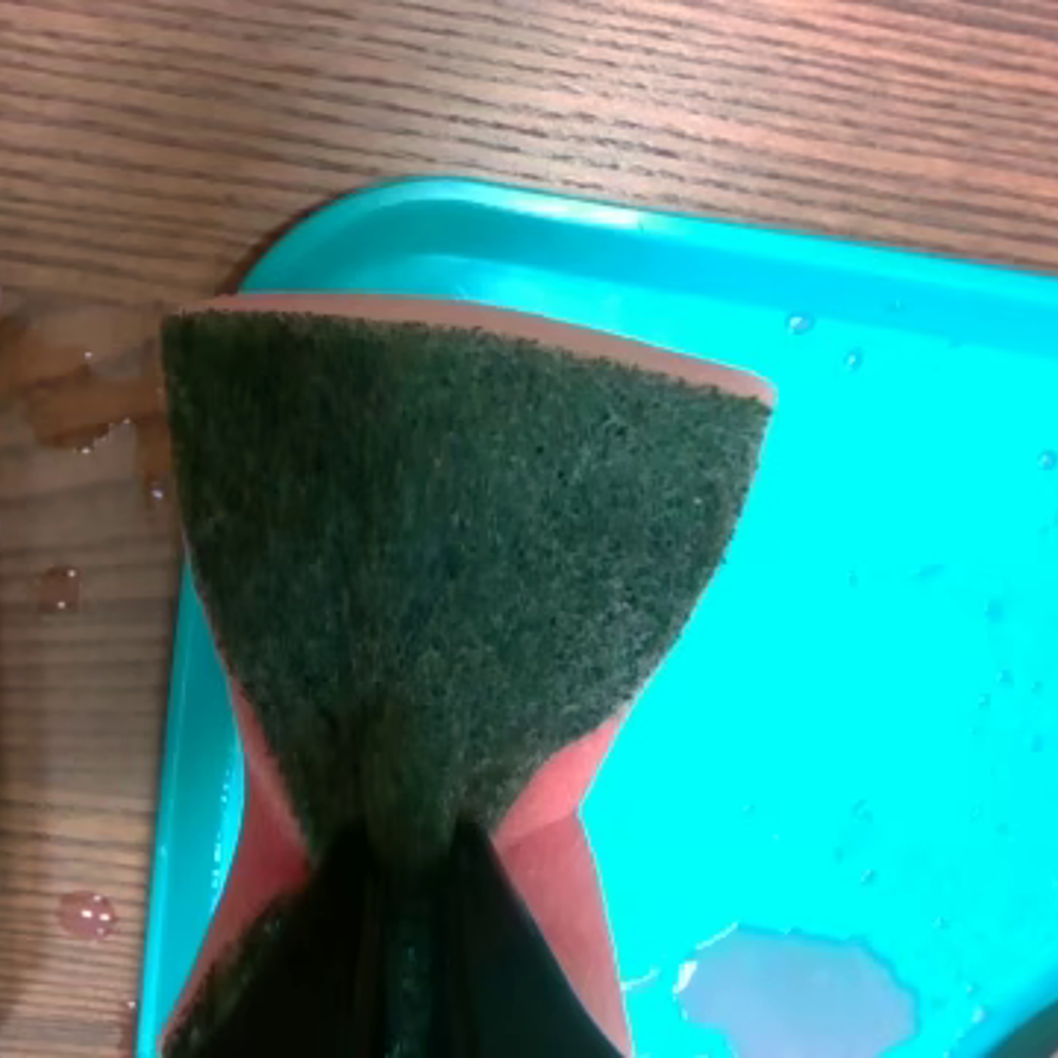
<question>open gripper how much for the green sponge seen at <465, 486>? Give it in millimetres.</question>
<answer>47 mm</answer>
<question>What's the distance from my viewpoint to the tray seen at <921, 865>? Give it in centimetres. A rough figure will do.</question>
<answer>26 cm</answer>
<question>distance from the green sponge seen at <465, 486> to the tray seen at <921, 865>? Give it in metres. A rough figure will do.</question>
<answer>0.24 m</answer>
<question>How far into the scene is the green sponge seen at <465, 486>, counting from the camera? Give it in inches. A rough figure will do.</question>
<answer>3 in</answer>
